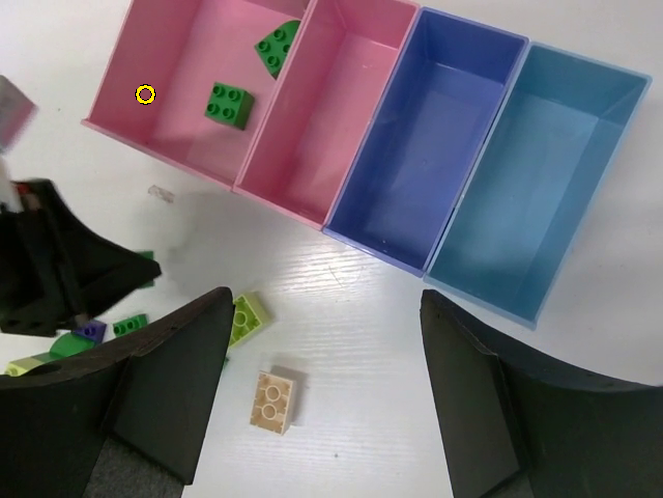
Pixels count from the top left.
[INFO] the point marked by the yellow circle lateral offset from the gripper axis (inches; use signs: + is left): 6.8
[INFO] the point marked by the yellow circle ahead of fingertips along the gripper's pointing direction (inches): 10.2
